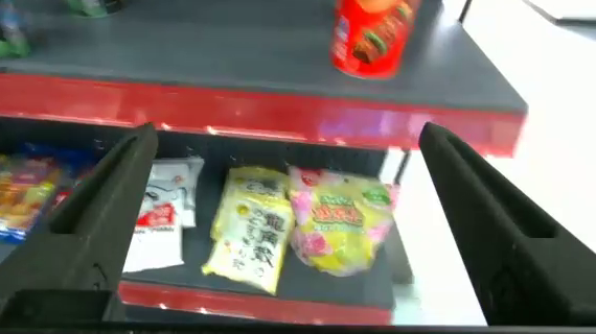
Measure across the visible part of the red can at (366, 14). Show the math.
Actual size: about 6.2 cm
Endpoints: (337, 11), (413, 20)
Size in the image = sqrt((413 - 337)^2 + (20 - 11)^2) = 77 px
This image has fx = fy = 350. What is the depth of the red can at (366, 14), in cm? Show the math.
Distance = focal length * actual size / size in the image = 350 * 6.2 / 77 = 28.2 cm
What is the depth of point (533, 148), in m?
1.736
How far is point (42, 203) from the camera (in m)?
0.690
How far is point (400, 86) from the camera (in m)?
0.309
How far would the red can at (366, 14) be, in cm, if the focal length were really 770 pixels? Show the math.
Distance = focal length * actual size / size in the image = 770 * 6.2 / 77 = 62.0 cm
